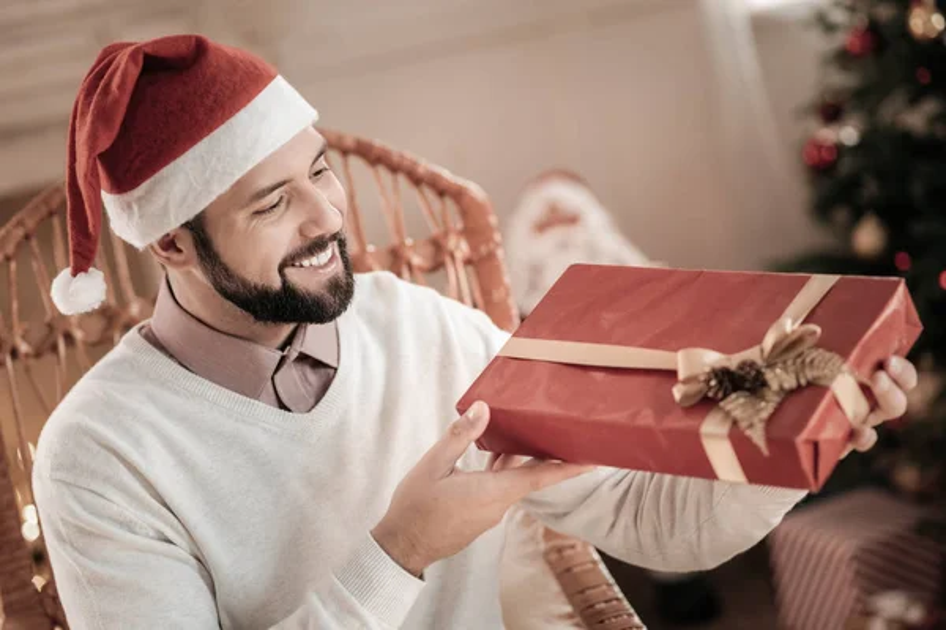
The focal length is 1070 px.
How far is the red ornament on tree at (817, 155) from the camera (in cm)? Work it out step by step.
Edge pixels: (801, 152), (838, 152)
Actual span ≈ 8.0 cm
Span in the image = 838 - 801 = 37 px
Distance from the camera = focal length * actual span / span in the image = 1070 * 8.0 / 37 = 231.4 cm
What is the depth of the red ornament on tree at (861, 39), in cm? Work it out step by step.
Edge pixels: (844, 42), (876, 42)
Actual span ≈ 6.7 cm
Span in the image = 876 - 844 = 32 px
Distance from the camera = focal length * actual span / span in the image = 1070 * 6.7 / 32 = 224.0 cm
